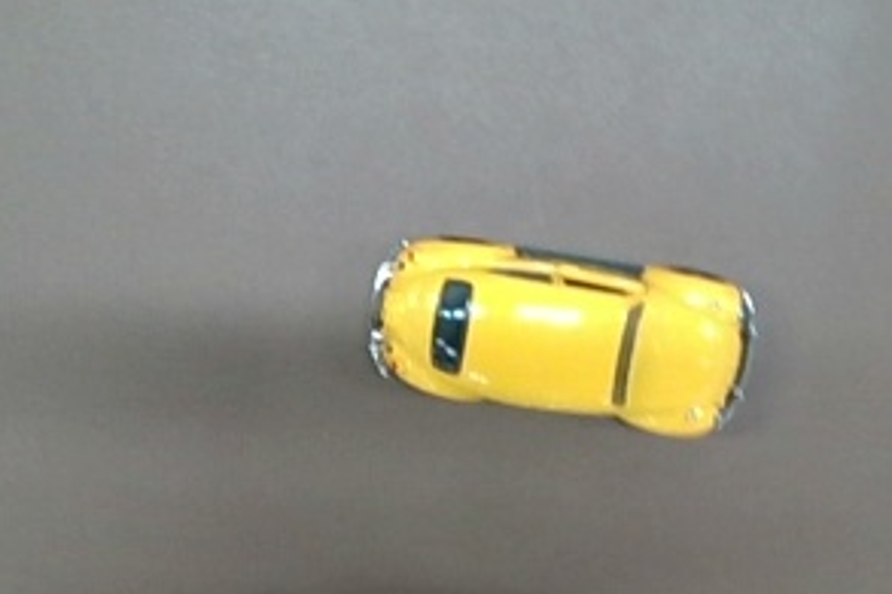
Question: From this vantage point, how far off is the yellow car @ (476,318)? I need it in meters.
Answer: It's about 0.327 meters away.

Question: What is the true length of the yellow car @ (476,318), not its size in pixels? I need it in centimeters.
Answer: close to 10.9 centimeters

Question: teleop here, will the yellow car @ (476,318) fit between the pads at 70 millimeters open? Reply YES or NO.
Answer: YES

